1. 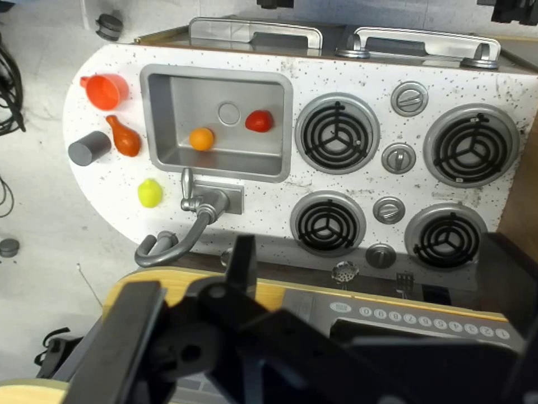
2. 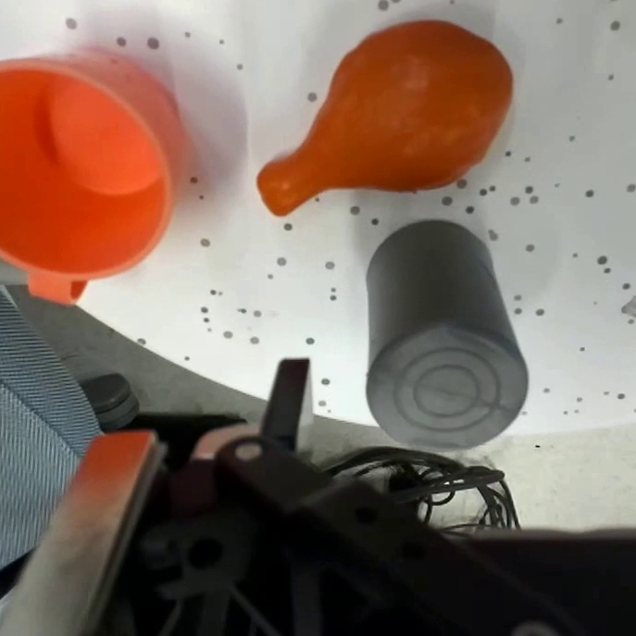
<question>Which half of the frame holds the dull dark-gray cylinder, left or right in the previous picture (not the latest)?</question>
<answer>left</answer>
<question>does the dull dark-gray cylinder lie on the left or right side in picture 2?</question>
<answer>right</answer>
